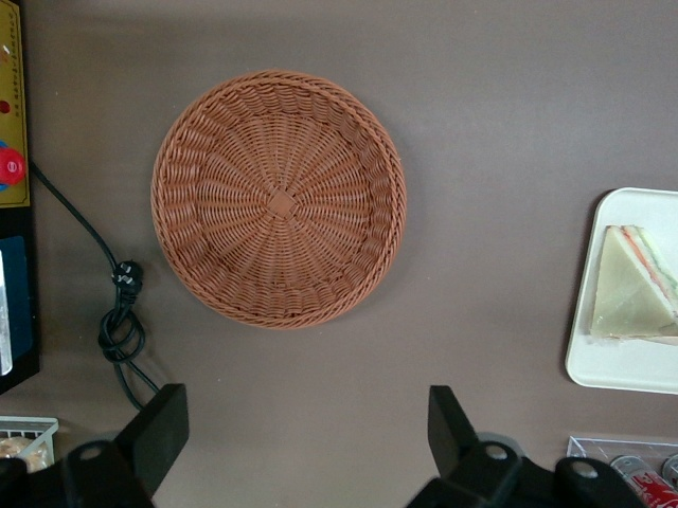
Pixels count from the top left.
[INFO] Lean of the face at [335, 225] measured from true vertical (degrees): 86 degrees
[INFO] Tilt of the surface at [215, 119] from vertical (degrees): 36 degrees
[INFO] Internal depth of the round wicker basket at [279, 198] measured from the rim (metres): 0.047 meters
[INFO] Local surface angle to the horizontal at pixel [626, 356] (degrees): 2 degrees
